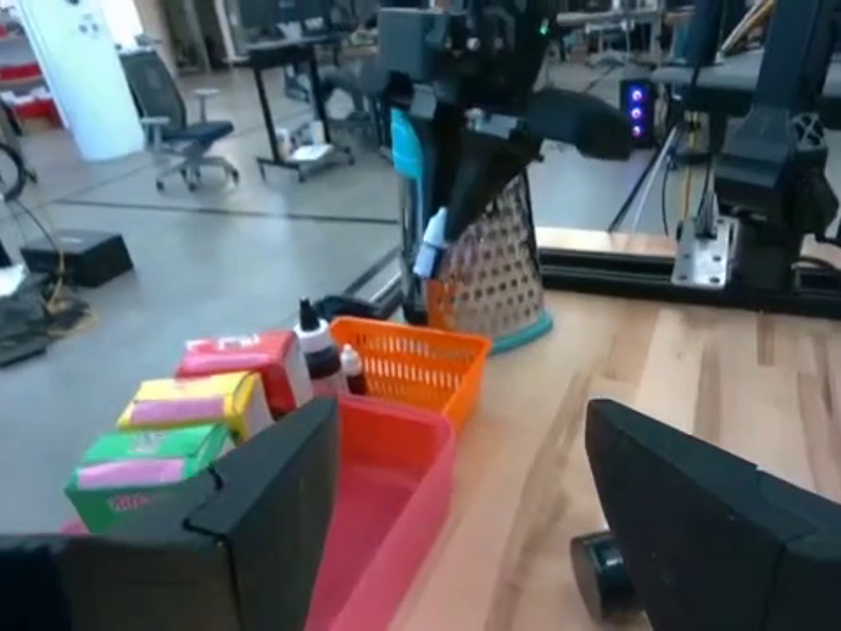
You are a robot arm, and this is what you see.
### Was the camera aimed too far right to have the yellow box at (219, 400) centred?
a: yes b: no
a: yes

### I want to add a text label beside the white cap at (351, 360) on its side facing the gripper. Should it go to the right or left of the white cap at (351, 360)?
a: left b: right
b: right

